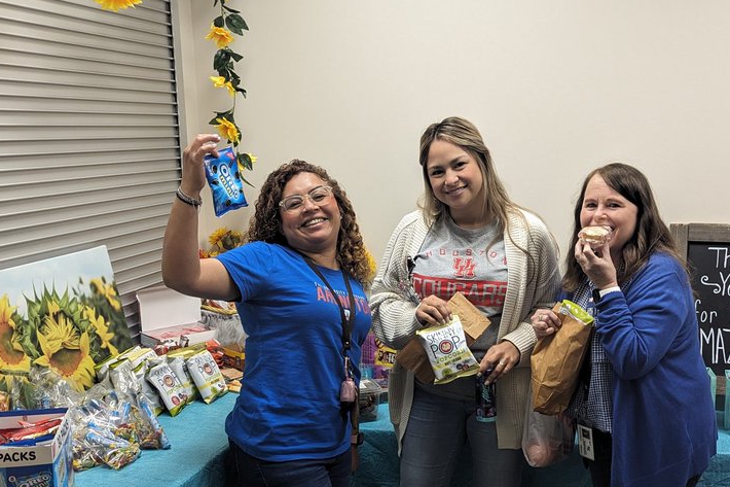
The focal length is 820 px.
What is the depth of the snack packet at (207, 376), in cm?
257.4
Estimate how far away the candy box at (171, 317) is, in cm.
280.2
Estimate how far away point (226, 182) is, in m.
1.927
